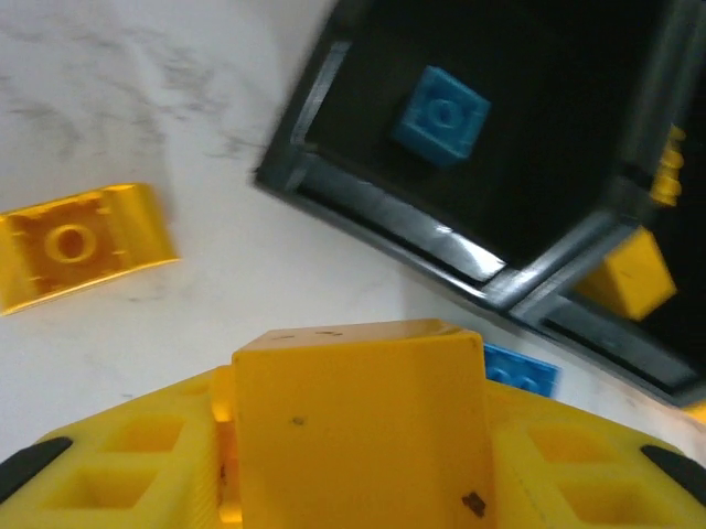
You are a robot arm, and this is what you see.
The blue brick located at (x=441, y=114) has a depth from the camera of 19.8 cm.
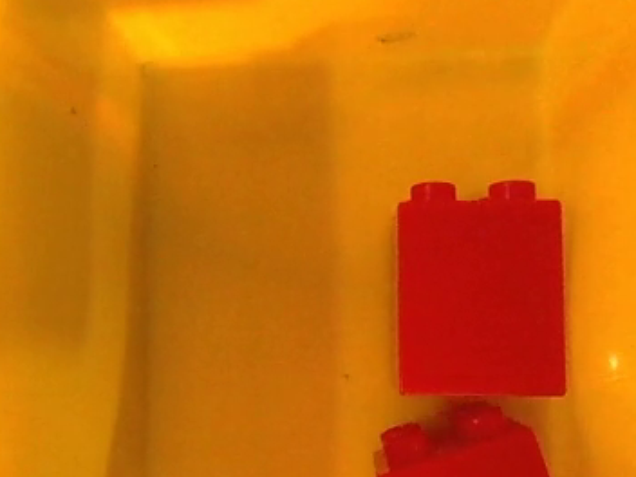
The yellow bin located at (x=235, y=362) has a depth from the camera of 17.3 cm.
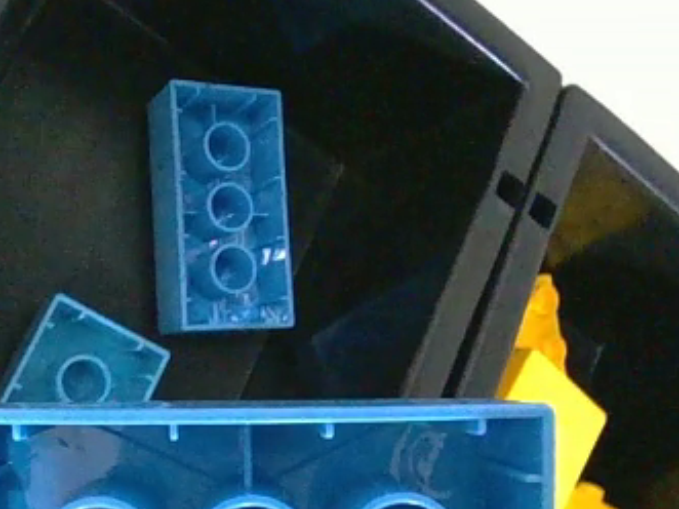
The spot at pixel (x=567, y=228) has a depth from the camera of 24.1 cm.
